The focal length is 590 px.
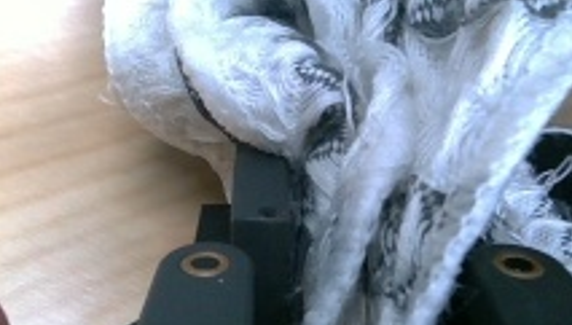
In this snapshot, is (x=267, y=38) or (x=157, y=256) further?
(x=157, y=256)

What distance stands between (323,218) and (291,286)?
0.011 metres

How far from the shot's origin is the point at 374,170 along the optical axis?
0.274ft

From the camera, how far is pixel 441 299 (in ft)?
0.246

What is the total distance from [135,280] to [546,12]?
0.086 meters

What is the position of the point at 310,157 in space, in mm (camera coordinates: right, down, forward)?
(4, -1, 89)

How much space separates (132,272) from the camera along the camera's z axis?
4.50 inches

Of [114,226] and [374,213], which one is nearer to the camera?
[374,213]

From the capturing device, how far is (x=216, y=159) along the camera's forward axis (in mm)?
107

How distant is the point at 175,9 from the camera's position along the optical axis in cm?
10.0

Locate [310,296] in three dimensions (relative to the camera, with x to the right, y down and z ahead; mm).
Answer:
(3, 19, 85)

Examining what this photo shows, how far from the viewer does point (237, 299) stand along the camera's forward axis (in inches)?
2.68

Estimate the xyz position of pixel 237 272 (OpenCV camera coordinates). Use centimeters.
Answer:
(-0.6, 1.4, 7.3)

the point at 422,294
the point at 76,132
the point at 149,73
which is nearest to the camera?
the point at 422,294

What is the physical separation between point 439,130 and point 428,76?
1.0 cm

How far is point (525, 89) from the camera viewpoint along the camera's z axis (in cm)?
8.1

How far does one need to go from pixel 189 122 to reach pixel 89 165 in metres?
0.035

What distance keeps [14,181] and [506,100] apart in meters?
0.095

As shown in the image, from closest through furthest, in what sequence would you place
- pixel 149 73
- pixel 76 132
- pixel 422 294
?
1. pixel 422 294
2. pixel 149 73
3. pixel 76 132

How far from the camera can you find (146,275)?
115 mm

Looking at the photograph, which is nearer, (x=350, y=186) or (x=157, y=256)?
(x=350, y=186)

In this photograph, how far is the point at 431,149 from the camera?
0.267 ft

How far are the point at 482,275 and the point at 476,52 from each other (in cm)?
3.2
